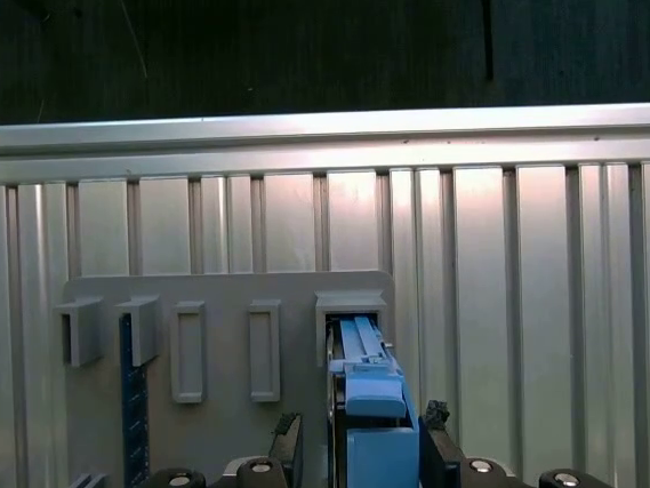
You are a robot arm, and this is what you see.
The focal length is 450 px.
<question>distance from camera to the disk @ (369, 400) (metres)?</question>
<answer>0.124 m</answer>
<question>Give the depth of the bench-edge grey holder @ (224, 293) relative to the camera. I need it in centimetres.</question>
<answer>27.8 cm</answer>
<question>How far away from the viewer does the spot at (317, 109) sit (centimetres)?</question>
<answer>108.6 cm</answer>
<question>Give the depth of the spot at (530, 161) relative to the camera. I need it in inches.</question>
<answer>11.1 in</answer>
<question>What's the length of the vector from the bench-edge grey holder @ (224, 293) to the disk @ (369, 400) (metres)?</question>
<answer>0.172 m</answer>
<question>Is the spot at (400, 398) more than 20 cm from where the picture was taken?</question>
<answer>No</answer>
